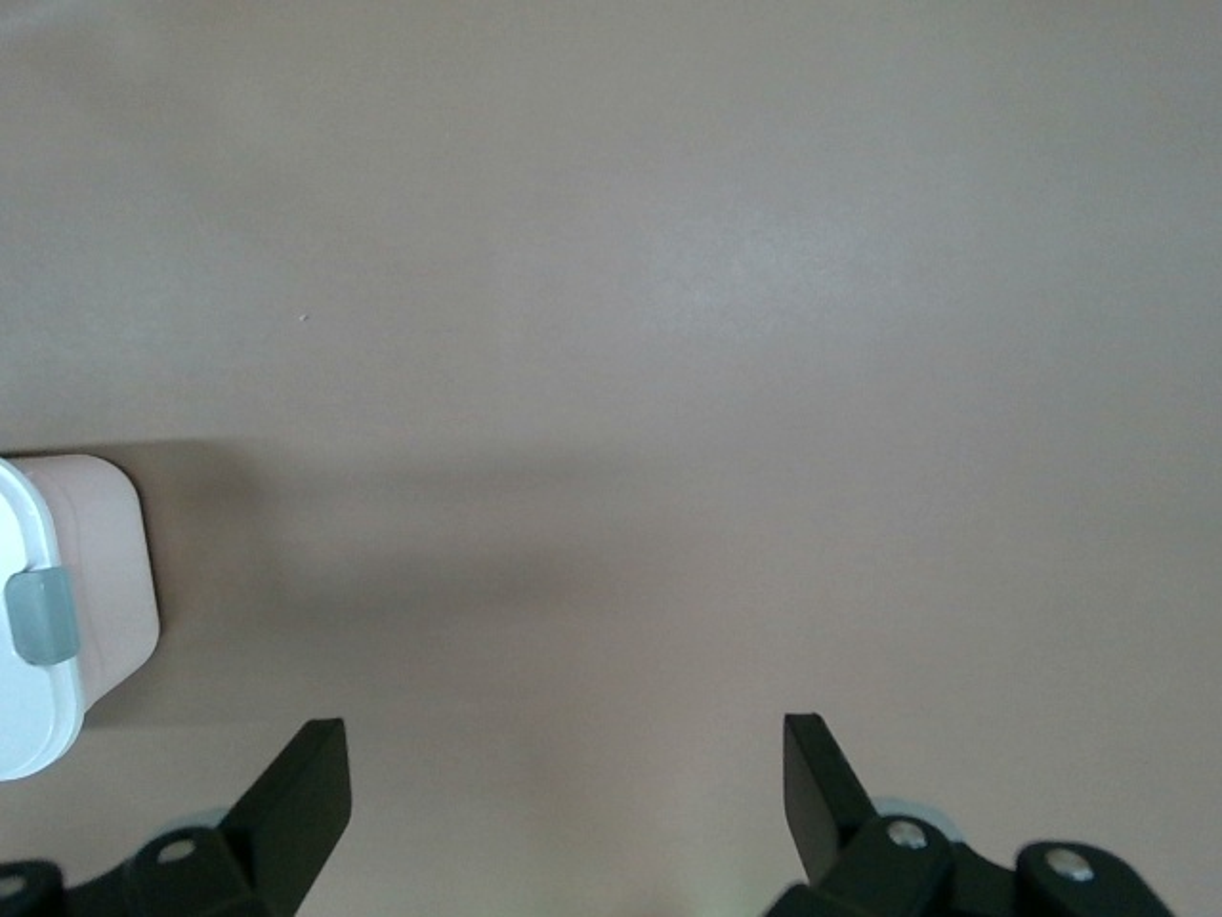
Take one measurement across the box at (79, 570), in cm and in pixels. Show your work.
Real span: about 21.4 cm
Edge pixels: (79, 455), (79, 730)
Span in pixels = 730 - 455 = 275 px
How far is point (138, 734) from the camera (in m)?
0.67
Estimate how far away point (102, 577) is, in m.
0.56
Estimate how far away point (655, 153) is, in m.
0.58
